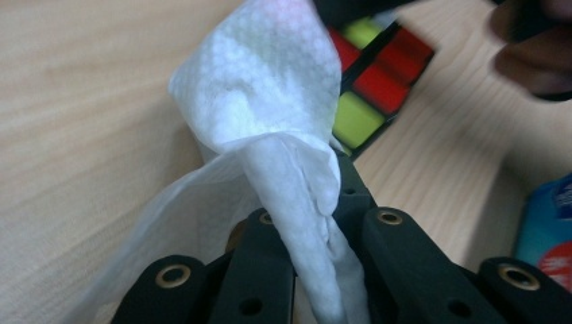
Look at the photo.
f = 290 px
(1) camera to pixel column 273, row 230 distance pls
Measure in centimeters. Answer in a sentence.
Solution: Pixel column 273, row 230 lies at roughly 7.3 cm from the camera.
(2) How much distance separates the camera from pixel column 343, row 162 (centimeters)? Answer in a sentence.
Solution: From where the picture was taken, pixel column 343, row 162 is about 9.3 cm away.
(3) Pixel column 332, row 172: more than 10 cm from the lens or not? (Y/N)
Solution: N.
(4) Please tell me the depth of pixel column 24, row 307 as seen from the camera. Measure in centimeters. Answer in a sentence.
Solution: The distance between the lens and pixel column 24, row 307 is 8.0 cm.
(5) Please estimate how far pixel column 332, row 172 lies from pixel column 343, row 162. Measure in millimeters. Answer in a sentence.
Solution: From pixel column 332, row 172 to pixel column 343, row 162 it is 15 mm.
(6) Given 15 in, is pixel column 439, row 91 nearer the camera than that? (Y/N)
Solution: Y.
